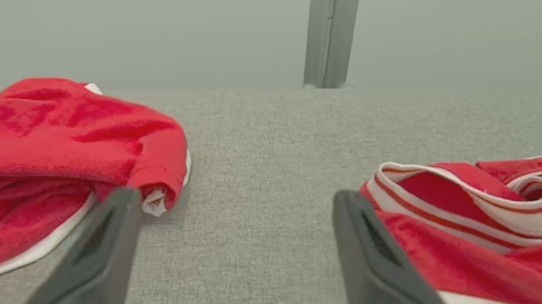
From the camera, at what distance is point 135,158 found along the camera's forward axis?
0.271m

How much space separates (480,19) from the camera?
781mm

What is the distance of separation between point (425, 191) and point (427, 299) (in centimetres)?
16.2

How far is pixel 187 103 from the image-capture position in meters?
0.428

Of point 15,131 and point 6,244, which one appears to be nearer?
point 6,244

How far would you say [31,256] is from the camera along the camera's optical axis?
23.8 cm

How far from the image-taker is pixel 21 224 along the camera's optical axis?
0.788ft

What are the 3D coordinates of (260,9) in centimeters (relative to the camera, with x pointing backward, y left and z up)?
(-73.0, 1.8, 21.9)

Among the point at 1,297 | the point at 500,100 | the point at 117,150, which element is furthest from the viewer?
the point at 500,100

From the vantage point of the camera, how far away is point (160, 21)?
71.6 cm

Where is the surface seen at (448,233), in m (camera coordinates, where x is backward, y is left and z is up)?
(-0.232, -0.085, -0.039)

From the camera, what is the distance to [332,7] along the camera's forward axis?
2.446 feet

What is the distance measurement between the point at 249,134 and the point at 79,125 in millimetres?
128

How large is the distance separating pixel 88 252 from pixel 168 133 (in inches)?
8.48

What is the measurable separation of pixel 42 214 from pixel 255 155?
5.94 inches

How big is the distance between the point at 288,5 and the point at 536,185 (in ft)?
1.845

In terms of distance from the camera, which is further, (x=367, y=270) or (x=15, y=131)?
(x=15, y=131)

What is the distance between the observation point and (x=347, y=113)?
411mm

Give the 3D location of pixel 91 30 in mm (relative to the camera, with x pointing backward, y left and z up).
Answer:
(-707, 277, 188)

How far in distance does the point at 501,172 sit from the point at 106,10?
60.1 cm

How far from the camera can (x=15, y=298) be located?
219 millimetres

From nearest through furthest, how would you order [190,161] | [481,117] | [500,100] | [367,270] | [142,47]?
1. [367,270]
2. [190,161]
3. [481,117]
4. [500,100]
5. [142,47]

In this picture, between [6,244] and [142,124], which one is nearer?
[6,244]
